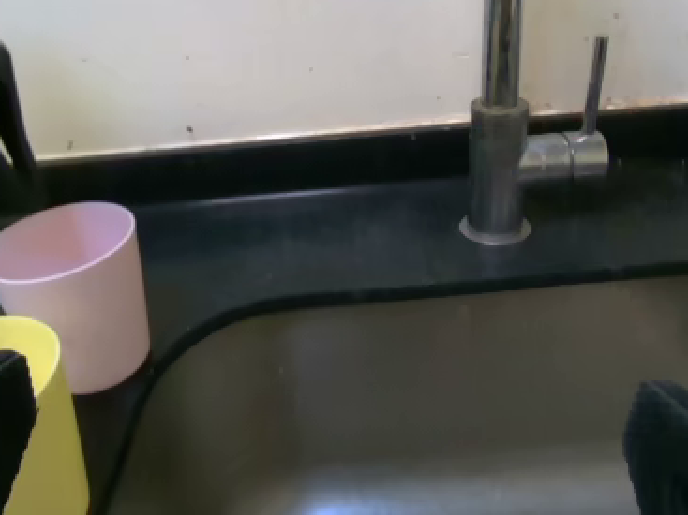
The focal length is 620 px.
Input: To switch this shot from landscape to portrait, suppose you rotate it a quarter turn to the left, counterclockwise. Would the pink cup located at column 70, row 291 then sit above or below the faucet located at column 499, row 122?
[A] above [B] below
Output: [B]
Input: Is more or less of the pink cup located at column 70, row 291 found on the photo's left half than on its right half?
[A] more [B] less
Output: [A]
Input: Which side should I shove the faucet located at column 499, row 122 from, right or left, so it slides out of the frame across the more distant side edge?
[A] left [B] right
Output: [B]
